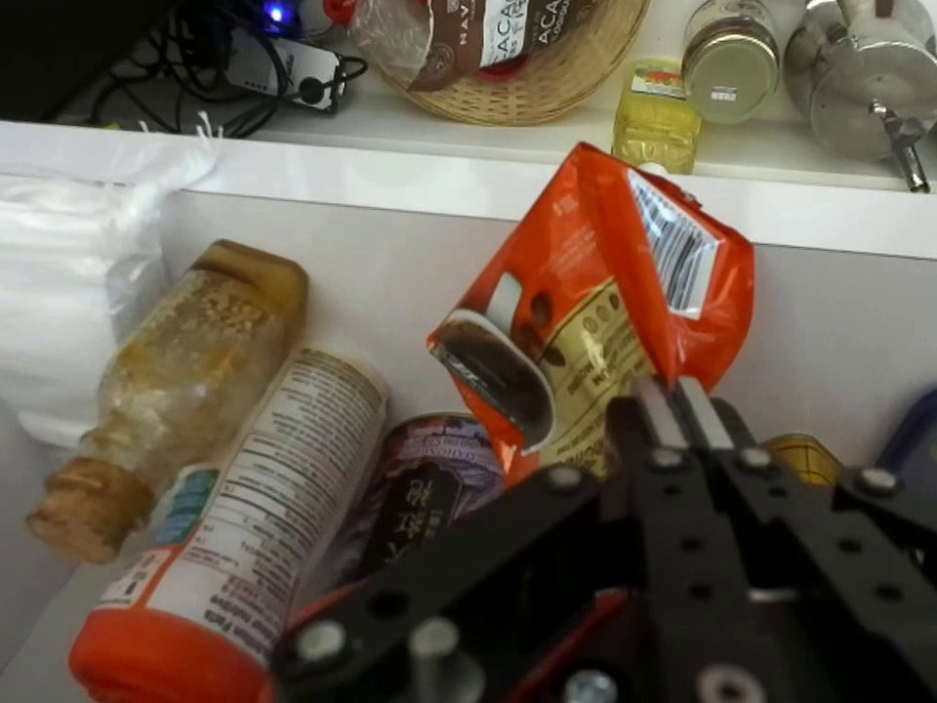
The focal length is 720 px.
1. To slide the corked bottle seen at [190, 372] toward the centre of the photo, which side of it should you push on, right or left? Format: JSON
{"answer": "left"}
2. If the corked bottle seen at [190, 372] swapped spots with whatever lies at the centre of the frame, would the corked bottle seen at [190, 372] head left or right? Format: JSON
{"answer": "right"}
